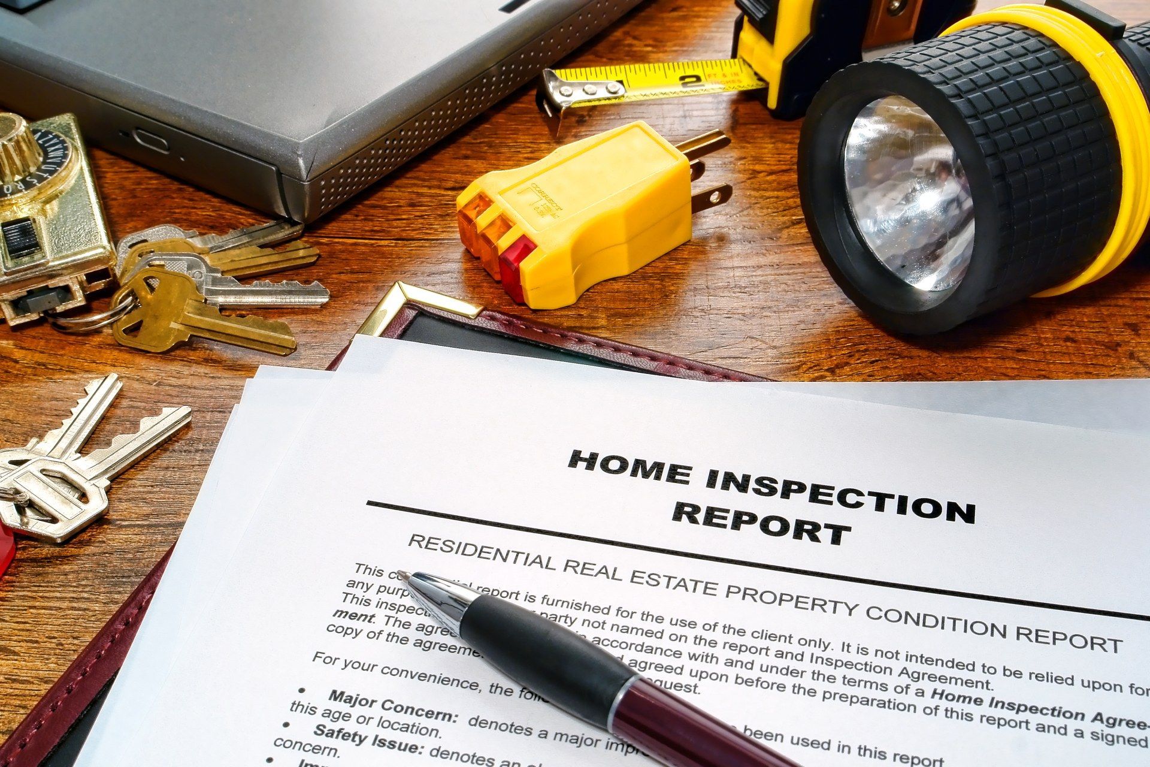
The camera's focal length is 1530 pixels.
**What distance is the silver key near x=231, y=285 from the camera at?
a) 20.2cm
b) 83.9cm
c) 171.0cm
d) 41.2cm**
d

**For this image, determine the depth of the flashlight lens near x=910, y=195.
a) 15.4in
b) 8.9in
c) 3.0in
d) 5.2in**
a

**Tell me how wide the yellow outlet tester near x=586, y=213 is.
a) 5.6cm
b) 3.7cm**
b

